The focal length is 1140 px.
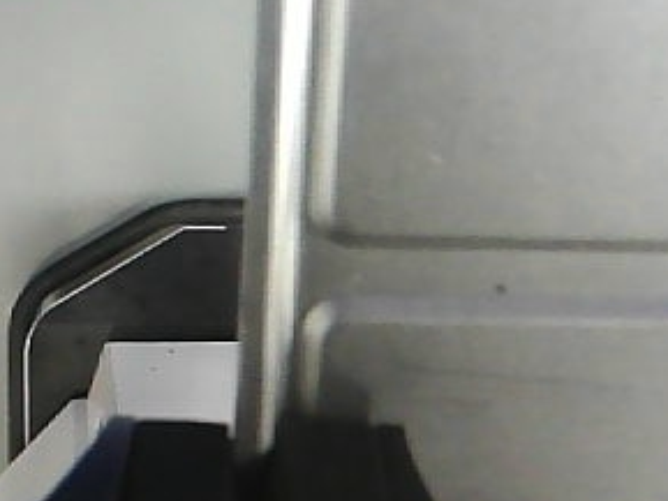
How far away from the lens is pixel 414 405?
12.6 centimetres

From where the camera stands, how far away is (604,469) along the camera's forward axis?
0.438 ft

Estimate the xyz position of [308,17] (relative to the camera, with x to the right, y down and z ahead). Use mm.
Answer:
(-2, -22, 111)

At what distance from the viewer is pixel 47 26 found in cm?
93.6

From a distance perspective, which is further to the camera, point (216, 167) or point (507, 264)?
point (216, 167)

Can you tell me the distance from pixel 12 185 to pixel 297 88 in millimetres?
866

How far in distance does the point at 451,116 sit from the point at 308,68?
1.5 centimetres

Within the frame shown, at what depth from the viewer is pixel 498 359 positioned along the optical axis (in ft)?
0.414

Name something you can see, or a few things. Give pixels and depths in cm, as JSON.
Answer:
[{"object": "tray", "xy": [627, 100], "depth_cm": 11.9}]

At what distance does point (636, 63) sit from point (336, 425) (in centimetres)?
4.8

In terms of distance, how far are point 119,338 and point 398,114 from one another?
91.4 cm

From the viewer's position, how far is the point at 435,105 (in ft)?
0.379

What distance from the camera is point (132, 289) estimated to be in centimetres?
98.6

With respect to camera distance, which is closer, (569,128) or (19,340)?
(569,128)

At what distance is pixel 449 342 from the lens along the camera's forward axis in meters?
0.124

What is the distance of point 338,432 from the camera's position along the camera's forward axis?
0.373 ft

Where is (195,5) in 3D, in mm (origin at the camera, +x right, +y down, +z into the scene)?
(-120, -213, 992)
